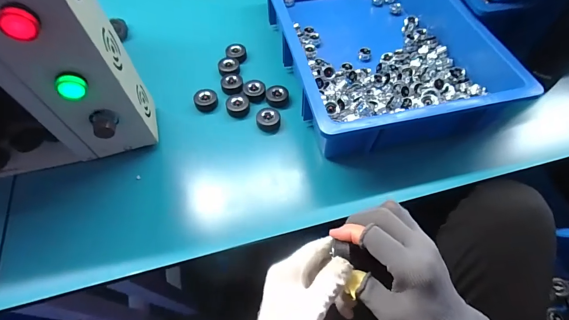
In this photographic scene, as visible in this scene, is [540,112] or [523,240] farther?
[540,112]

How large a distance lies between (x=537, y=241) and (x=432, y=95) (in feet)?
0.746

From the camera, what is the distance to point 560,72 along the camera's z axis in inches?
20.21

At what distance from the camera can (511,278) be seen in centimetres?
40.0

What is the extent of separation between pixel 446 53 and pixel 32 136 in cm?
66.3

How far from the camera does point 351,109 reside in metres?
0.441

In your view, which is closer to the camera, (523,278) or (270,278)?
(270,278)

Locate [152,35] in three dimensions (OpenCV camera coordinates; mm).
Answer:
(-272, -256, 652)

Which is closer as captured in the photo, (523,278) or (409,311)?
(409,311)

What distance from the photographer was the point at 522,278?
1.297 feet

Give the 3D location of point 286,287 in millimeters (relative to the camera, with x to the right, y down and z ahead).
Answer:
(2, 123, 305)

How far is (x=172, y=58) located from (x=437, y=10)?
53.0 cm

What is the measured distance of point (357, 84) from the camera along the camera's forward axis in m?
0.517

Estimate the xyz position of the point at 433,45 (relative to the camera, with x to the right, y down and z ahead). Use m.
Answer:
(0.263, -0.202, 0.561)

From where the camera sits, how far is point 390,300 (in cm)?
28.7

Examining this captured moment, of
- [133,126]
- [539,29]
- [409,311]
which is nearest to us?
[409,311]

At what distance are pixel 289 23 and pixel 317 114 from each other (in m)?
0.192

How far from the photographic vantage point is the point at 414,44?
570mm

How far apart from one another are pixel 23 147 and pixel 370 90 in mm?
515

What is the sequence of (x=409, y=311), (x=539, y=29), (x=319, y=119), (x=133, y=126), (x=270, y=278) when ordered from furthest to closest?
(x=539, y=29) → (x=133, y=126) → (x=319, y=119) → (x=270, y=278) → (x=409, y=311)

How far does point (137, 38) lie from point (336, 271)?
59.1cm

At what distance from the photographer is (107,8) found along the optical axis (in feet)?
1.945

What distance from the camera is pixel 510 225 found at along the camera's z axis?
16.26 inches
